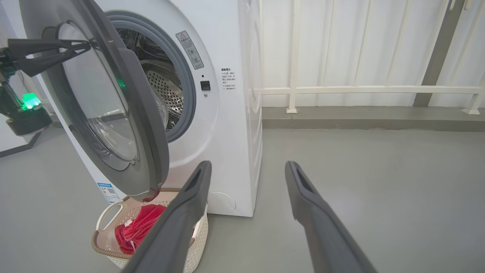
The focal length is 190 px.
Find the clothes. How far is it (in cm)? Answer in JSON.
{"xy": [140, 223], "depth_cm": 50.0}
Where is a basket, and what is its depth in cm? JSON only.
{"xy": [102, 247], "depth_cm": 51.1}
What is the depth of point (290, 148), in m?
1.11
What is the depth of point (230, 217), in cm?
70.3
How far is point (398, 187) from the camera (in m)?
0.77
